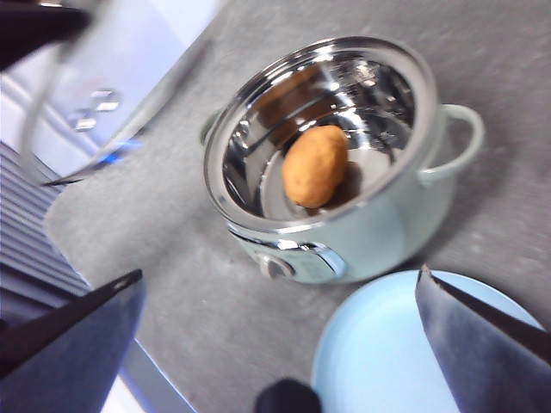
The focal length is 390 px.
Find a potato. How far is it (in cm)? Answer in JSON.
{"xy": [314, 166], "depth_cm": 38.6}
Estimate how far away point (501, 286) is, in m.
0.350
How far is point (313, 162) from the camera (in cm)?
38.7
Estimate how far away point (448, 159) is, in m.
0.323
